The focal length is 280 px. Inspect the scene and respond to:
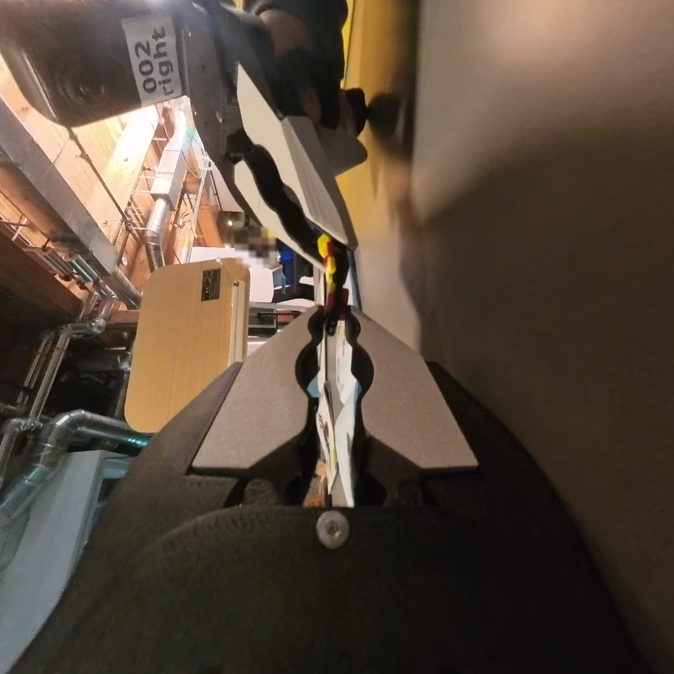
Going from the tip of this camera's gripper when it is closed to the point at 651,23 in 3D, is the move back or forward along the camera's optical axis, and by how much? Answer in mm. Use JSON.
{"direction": "back", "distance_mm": 107}

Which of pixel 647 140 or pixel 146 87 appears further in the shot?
pixel 146 87

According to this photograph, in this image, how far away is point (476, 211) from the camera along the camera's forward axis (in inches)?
3.43

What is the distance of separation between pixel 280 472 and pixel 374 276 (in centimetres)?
15.6

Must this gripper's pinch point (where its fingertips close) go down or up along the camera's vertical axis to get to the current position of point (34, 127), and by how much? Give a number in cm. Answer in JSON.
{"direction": "up", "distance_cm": 194.4}

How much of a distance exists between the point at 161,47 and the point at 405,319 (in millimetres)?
204

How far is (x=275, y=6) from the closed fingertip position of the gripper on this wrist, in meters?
0.19

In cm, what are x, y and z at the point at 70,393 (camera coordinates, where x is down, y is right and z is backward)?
(60.1, -284.9, -301.8)

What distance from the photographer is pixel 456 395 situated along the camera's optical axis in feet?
0.27

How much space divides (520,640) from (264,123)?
0.19m

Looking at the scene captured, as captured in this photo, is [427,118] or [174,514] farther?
[427,118]

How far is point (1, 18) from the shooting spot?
11.4 cm

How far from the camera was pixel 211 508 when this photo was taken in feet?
0.18

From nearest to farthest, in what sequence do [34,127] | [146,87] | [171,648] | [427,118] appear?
1. [171,648]
2. [427,118]
3. [146,87]
4. [34,127]

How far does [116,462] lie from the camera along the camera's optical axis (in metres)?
2.62

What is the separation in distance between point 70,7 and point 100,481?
10.763 ft

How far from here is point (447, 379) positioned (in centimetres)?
8.9

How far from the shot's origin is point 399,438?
0.07m

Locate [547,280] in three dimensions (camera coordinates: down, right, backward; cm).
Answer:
(-1.3, 4.7, -6.3)

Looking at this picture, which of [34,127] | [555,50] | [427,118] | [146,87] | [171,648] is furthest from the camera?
[34,127]

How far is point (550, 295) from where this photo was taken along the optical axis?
62 millimetres

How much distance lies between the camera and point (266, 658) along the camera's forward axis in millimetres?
37

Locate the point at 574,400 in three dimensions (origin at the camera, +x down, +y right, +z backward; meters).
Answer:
(0.013, 0.048, -0.057)

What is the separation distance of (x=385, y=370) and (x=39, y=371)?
3658mm

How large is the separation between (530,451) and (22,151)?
3.20m

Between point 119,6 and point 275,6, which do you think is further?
point 275,6

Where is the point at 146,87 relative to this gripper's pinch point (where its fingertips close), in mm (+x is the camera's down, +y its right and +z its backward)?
(-132, -112, -14)
